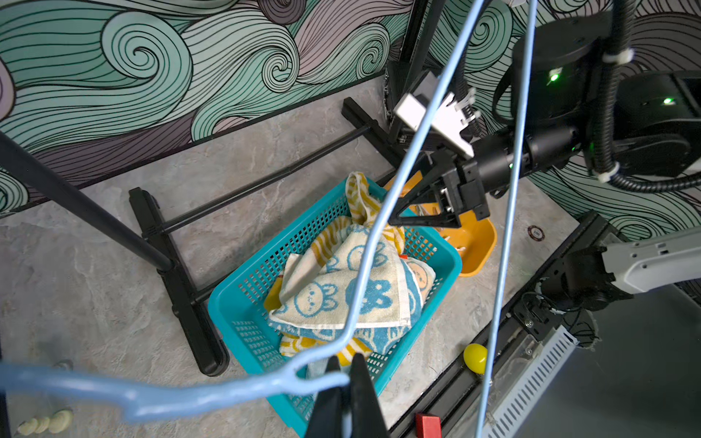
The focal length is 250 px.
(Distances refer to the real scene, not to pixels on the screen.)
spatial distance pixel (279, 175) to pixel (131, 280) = 0.34 meters.
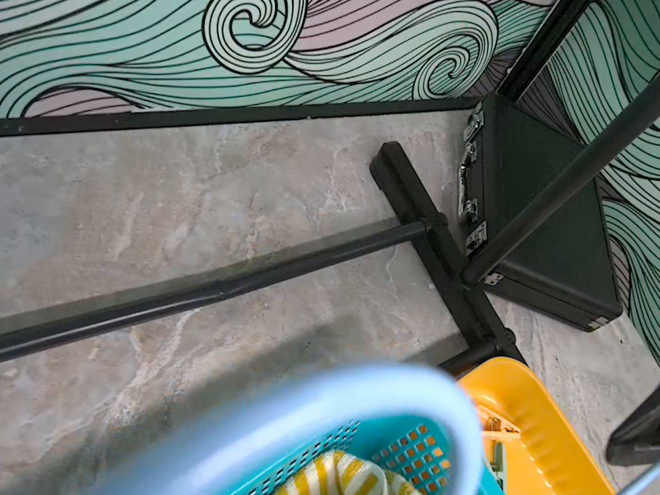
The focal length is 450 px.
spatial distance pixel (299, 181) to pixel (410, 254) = 0.16 meters.
